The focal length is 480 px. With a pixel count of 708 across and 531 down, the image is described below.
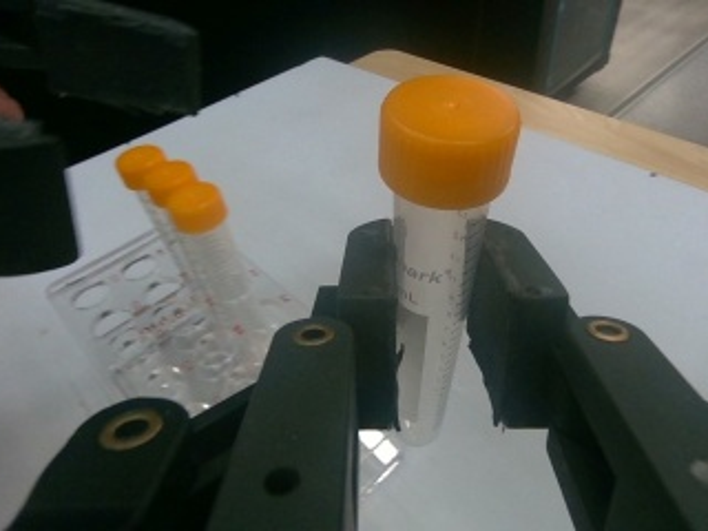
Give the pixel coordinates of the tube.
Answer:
[432, 321]

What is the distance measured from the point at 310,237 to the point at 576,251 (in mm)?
185

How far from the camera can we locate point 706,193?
1.098ft

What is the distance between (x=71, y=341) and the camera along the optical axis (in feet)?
1.01

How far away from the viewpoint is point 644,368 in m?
0.06

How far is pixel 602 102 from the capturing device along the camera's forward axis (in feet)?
5.70

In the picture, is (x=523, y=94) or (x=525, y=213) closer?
(x=525, y=213)

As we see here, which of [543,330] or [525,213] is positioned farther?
[525,213]

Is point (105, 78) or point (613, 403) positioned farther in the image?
point (105, 78)

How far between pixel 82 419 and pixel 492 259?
0.868ft

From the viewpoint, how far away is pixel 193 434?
6.3 centimetres

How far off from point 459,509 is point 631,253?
0.669ft

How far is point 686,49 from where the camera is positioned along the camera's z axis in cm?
200.2

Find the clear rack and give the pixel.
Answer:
(138, 321)

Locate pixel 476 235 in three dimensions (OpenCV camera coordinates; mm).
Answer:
(19, -5, 72)

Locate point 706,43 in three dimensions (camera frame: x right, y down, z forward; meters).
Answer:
(1.613, -1.020, 2.045)

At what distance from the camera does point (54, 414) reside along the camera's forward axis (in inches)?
10.71

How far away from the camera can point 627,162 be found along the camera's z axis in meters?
0.41

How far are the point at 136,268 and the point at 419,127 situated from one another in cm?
22.0
